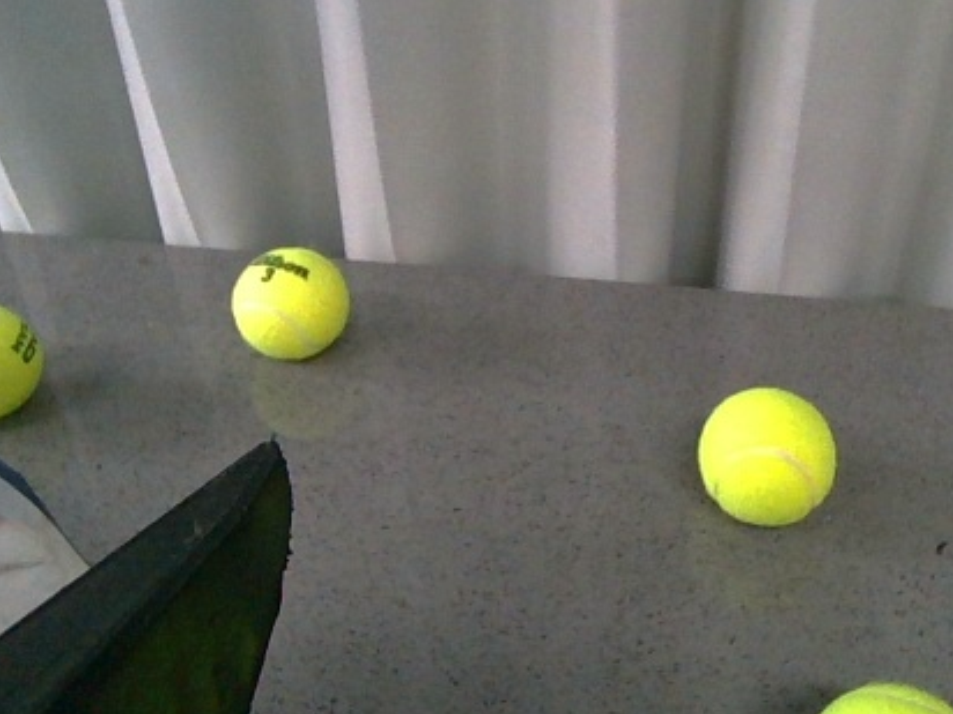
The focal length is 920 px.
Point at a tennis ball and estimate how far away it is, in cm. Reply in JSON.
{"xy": [764, 451], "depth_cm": 44.3}
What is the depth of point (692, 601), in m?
0.426
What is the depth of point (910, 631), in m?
0.413
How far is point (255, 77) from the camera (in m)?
0.661
